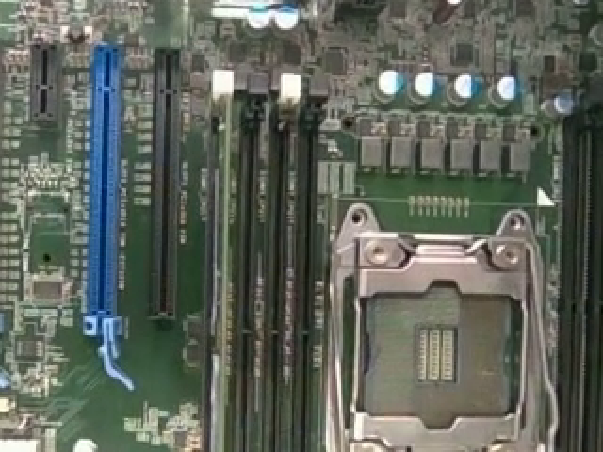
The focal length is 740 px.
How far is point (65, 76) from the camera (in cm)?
25.4
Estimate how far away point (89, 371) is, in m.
0.256
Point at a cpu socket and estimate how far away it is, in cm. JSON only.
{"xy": [440, 390], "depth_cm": 25.8}
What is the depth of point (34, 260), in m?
0.255
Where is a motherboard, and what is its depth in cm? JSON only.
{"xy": [268, 223], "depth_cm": 25.6}
